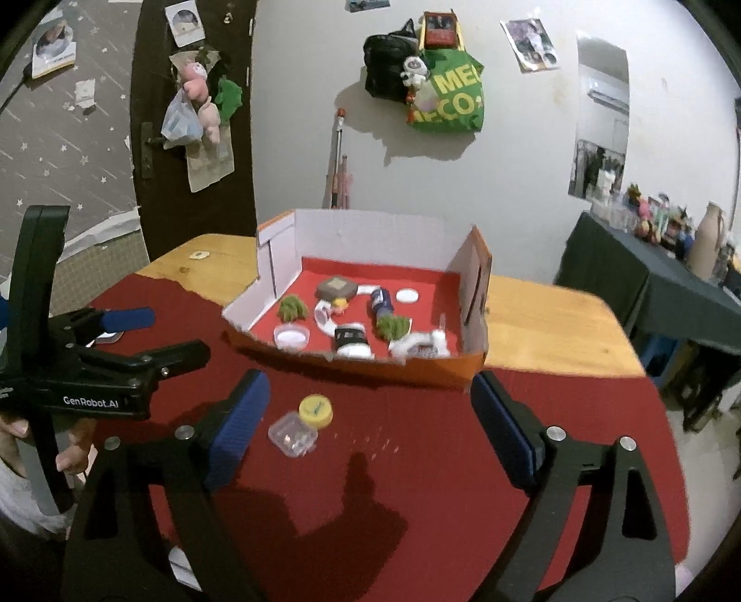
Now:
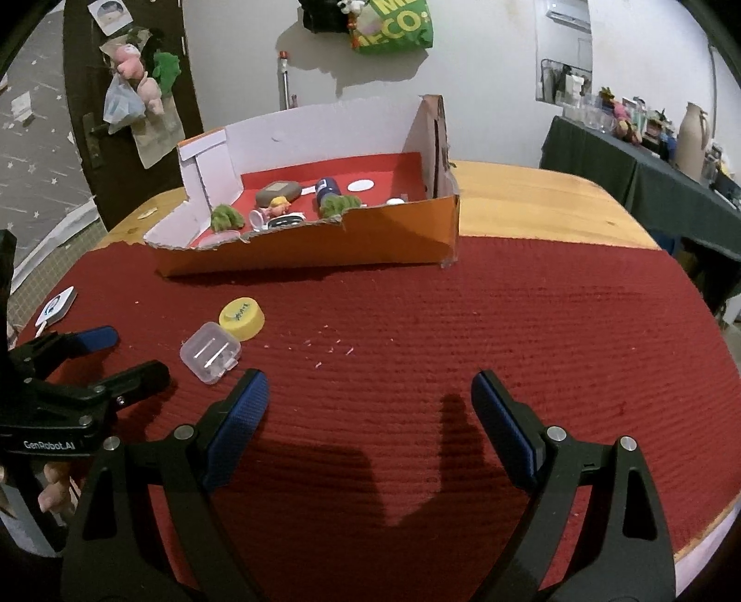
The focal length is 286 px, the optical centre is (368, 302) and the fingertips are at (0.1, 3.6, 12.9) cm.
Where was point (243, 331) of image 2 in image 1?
[319, 423]
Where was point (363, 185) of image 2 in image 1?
[409, 297]
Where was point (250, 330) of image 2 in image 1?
[323, 422]
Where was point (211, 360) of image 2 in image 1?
[297, 443]
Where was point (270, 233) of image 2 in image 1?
[347, 360]
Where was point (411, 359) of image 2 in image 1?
[437, 462]
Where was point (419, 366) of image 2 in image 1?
[441, 467]
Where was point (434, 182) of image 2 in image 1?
[468, 309]
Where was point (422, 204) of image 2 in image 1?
[460, 359]
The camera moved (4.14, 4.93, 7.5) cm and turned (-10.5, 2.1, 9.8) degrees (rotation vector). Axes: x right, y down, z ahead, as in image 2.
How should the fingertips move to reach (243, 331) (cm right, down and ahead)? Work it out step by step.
Match in image 1: (319, 423)
Lens distortion: too large to triangulate
Estimated depth ≈ 16.4 cm
Right of the camera ≈ -7.7 cm
Down from the camera ≈ 1.8 cm
Offset = (right, down, depth) - fingertips = (-7.7, 1.8, 16.4) - (0.1, 3.6, 12.9) = (-7.8, -1.8, 3.5) cm
Between the fingers? no
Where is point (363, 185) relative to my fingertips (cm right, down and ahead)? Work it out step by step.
Match in image 1: (409, 297)
Lens distortion: too large to triangulate
Estimated depth ≈ 32.2 cm
Right of the camera ≈ -0.6 cm
Down from the camera ≈ -13.9 cm
Offset = (right, down, depth) - fingertips = (-0.6, -13.9, 32.2) - (0.1, 3.6, 12.9) = (-0.7, -17.5, 19.3) cm
Between the fingers? no
